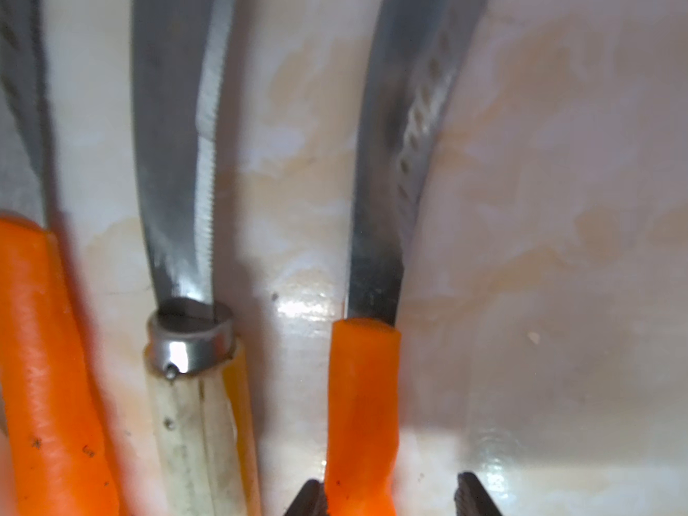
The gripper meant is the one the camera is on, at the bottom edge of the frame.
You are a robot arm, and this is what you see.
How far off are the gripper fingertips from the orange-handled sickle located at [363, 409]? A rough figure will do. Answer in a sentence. From the fingertips, the distance to the orange-handled sickle located at [363, 409] comes to 3 cm.
